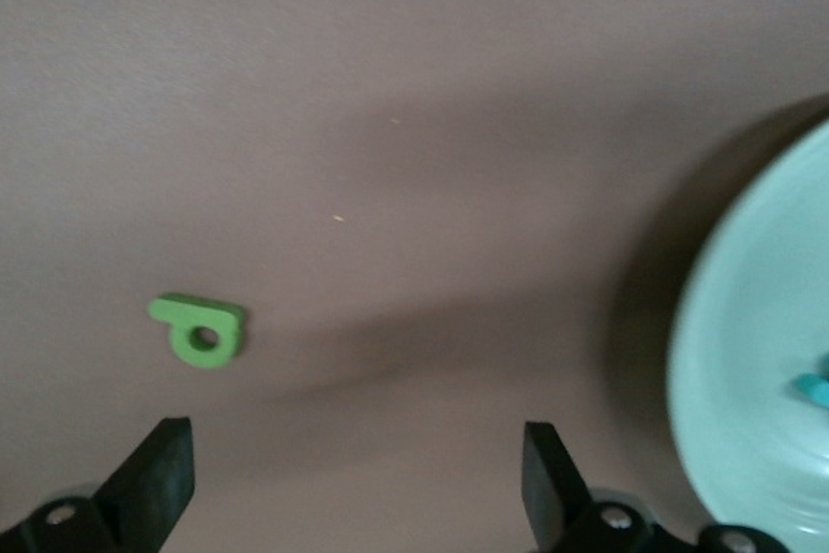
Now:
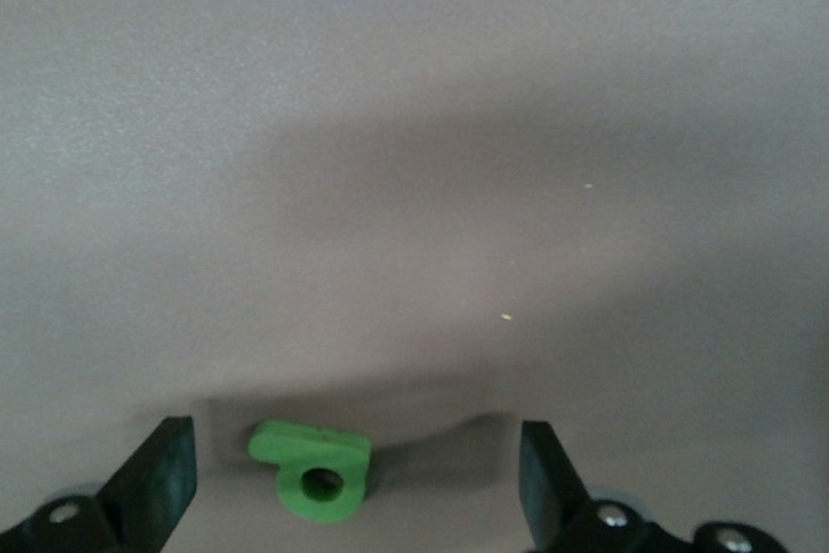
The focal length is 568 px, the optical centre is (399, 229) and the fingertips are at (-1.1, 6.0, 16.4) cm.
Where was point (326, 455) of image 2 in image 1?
[207, 317]
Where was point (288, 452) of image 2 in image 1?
[178, 313]
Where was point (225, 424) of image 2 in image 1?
[135, 293]
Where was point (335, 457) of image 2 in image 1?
[214, 319]
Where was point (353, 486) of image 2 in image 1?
[227, 341]
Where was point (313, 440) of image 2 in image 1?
[199, 306]
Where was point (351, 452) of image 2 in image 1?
[226, 316]
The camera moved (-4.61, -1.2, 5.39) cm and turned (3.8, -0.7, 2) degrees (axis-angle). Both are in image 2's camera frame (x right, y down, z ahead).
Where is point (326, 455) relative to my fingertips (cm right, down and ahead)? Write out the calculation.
Same point in image 1: (207, 317)
Lens distortion: small
With the camera's turn undone = (207, 317) rotated by (-3.8, 0.7, -2) degrees = (216, 362)
Disparity in x = 216 − 326 = -110 px
Pixels from centre = 216 − 399 = -183 px
Depth = (focal length × move right − pixels from centre × move ahead) / disparity = (568 × (-4.61) − (-183) × 5.39) / (-110) = (-2618.48 − (-986.37)) / (-110) = -1632.11 / (-110) = 14.8 cm
Right of the camera = (x − centre x) × depth / focal length = (326 − 399) × 14.8 / 568 = -1.9 cm
Down from the camera = (y − centre y) × depth / focal length = (455 − 229) × 14.8 / 568 = 5.9 cm
Offset = (right, down, depth) − fingertips = (-1.9, 5.9, 14.8) − (-1.1, 6.0, 16.4) = (-0.8, -0.1, -1.6) cm
Between the fingers? yes
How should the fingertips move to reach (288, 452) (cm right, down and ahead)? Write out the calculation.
Same point in image 1: (178, 313)
Lens distortion: small
With the camera's turn undone = (178, 313) rotated by (-3.8, 0.7, -2) degrees = (187, 359)
Disparity in x = 187 − 288 = -101 px
Pixels from centre = 187 − 399 = -212 px
Depth = (focal length × move right − pixels from centre × move ahead) / disparity = (568 × (-4.61) − (-212) × 5.39) / (-101) = (-2618.48 − (-1142.68)) / (-101) = -1475.8 / (-101) = 14.6 cm
Right of the camera = (x − centre x) × depth / focal length = (288 − 399) × 14.6 / 568 = -2.9 cm
Down from the camera = (y − centre y) × depth / focal length = (452 − 229) × 14.6 / 568 = 5.7 cm
Offset = (right, down, depth) − fingertips = (-2.9, 5.7, 14.6) − (-1.1, 6.0, 16.4) = (-1.8, -0.3, -1.8) cm
Between the fingers? yes
